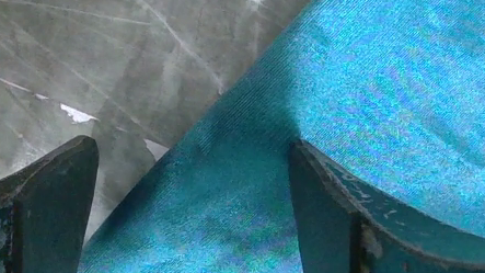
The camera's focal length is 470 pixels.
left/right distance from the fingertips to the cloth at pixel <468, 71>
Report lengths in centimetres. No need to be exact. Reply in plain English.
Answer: I need to move sideways to line up with the cloth at pixel <468, 71>, and the move is 9 cm to the right.
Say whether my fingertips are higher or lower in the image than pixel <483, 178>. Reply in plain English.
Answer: The fingertips are higher in the image.
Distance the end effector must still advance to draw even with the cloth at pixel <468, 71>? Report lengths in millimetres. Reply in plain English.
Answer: Only counting the approach direction, the cloth at pixel <468, 71> is forward of the fingertip plane by 18 mm.
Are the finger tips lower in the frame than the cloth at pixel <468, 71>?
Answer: Yes.
